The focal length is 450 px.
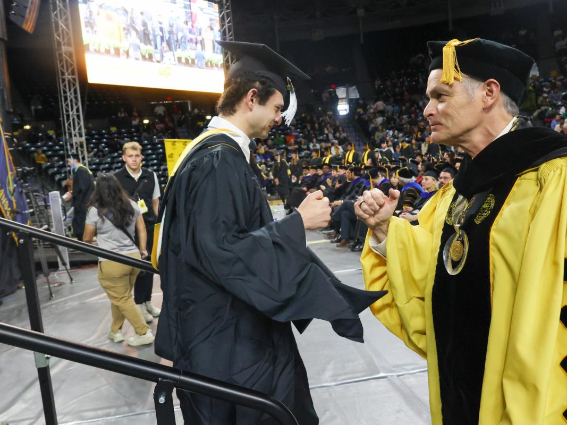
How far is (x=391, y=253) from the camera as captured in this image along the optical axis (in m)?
1.49

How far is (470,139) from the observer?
4.58ft

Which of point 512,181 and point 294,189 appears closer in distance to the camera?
point 512,181

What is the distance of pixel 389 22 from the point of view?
71.4 ft

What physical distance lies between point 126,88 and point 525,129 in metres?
20.4

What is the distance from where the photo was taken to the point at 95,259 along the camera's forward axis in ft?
23.7

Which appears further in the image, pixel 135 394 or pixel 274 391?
pixel 135 394

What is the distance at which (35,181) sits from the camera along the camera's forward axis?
1340 cm

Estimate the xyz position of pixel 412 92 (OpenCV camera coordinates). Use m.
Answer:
(6.24, -5.83, 22.04)

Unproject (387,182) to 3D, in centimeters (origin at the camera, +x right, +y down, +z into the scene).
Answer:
(167, -49, 735)

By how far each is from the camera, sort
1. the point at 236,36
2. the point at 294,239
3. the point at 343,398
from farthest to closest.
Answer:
the point at 236,36
the point at 343,398
the point at 294,239

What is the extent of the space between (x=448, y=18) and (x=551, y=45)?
4.98m

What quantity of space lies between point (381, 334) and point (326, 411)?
4.12 ft

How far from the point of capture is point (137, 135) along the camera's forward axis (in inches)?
681

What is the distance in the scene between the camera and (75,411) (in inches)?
107

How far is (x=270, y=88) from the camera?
160cm

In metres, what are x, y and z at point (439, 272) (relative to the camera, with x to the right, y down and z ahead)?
(0.49, 0.19, 1.43)

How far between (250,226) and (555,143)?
0.87 metres

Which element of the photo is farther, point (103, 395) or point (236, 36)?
point (236, 36)

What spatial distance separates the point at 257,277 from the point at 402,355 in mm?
2437

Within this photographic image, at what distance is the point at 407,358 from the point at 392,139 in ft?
51.7

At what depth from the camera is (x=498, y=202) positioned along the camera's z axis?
1.25 metres

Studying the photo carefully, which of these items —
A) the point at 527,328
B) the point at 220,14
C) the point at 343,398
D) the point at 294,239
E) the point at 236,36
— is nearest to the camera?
the point at 527,328
